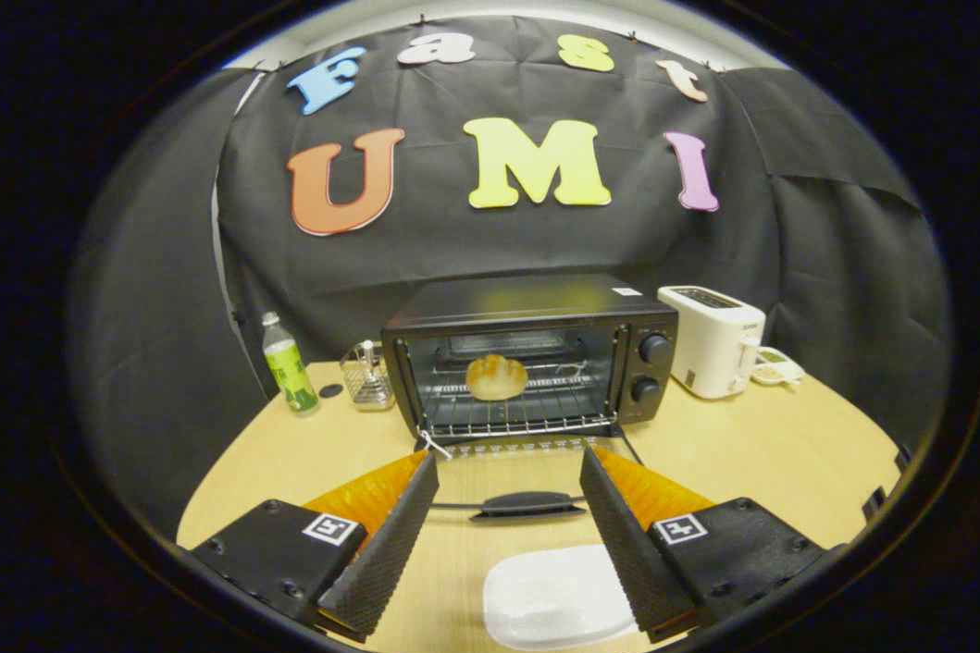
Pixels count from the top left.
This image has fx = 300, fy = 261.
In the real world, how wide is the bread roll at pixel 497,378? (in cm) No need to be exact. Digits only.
7
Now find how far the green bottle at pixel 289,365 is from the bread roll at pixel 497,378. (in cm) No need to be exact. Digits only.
33
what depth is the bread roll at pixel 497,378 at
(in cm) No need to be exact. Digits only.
34
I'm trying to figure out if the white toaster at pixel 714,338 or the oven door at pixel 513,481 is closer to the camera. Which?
oven door
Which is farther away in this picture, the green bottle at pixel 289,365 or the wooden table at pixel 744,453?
green bottle
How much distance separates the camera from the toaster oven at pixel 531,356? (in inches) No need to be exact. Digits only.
19
